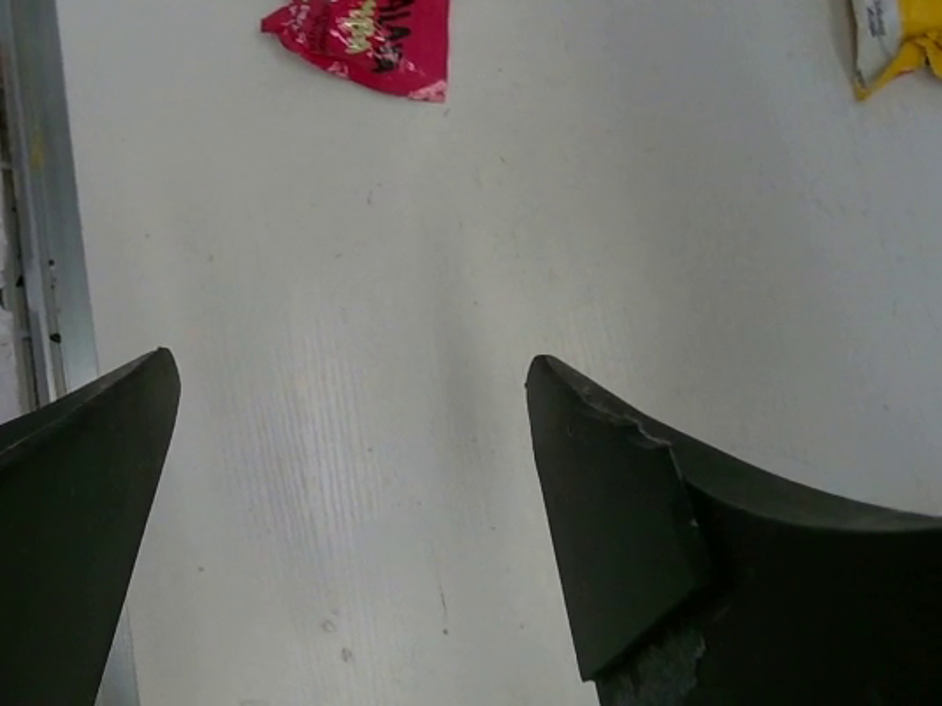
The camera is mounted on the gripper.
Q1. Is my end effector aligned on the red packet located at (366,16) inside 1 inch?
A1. No.

